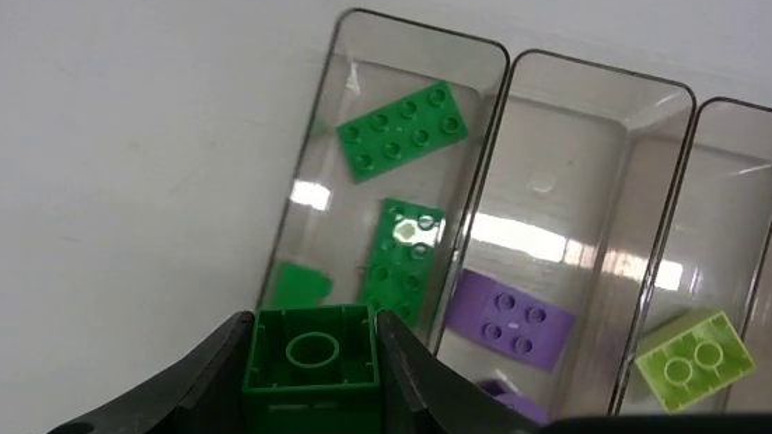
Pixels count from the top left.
Horizontal direction for moving the purple brick at column 503, row 318 to the green brick at column 313, row 373? (left/right)
Format: JSON
Answer: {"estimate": "left"}
Would 9cm of travel straight ahead put the fingertips further forward than the green lego at column 422, row 122? Format: JSON
Answer: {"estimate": false}
Down or up: in the picture, where is the green brick at column 313, row 373 compared with the green lego at column 422, row 122? Format: JSON
Answer: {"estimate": "down"}
The purple brick at column 503, row 318 is the target. Does the green brick at column 313, row 373 need to go farther from the camera or closer to it to reach it? Answer with one word. Format: JSON
Answer: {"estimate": "farther"}
Which vertical direction in the frame gets the purple brick at column 503, row 318 over to the green lego at column 422, row 122? Format: JSON
Answer: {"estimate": "up"}
Hey, are your fingertips off to the right of the green lego at column 422, row 122? Format: JSON
Answer: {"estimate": false}
